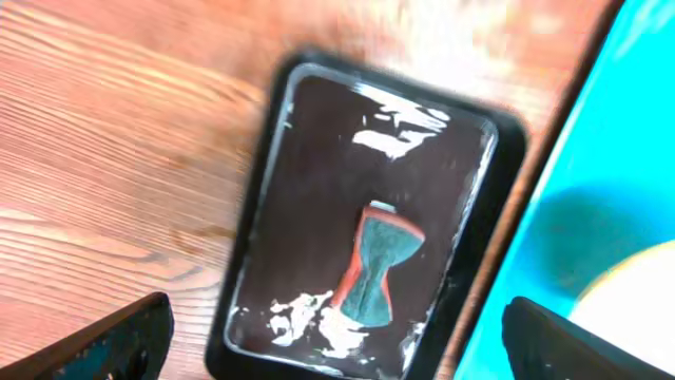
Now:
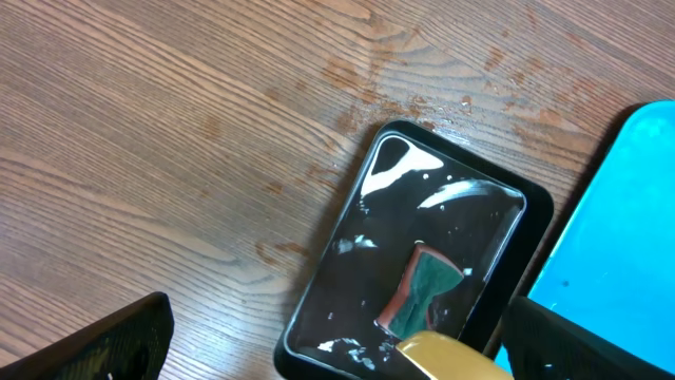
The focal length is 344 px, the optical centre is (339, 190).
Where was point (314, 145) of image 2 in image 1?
[215, 100]
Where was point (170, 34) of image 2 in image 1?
out of view
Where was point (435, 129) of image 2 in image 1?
[366, 54]
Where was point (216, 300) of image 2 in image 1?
hidden
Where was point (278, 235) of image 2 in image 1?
[195, 219]
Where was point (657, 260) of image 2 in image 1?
out of view
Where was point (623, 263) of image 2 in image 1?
[632, 192]
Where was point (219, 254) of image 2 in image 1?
[131, 251]
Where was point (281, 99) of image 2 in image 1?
[159, 48]
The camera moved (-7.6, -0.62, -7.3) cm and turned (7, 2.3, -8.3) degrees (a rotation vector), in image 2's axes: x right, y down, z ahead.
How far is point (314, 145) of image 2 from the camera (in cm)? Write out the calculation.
In image 1: (215, 100)
Lens distortion: small
Without the rotation = (215, 100) rotated by (-7, -2.3, 8.3) degrees = (214, 125)
Parallax in x = 214 − 314 = -100 px
Pixels from centre = 214 − 339 = -125 px
Depth = (focal length × move right − pixels from centre × move ahead) / parallax = (344 × (-7.6) − (-125) × (-7.3)) / (-100) = (-2614.4 − 912.5) / (-100) = -3526.9 / (-100) = 35.3 cm
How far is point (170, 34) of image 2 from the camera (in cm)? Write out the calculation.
In image 1: out of view, so can't triangulate
Estimated depth ≈ 33.1 cm
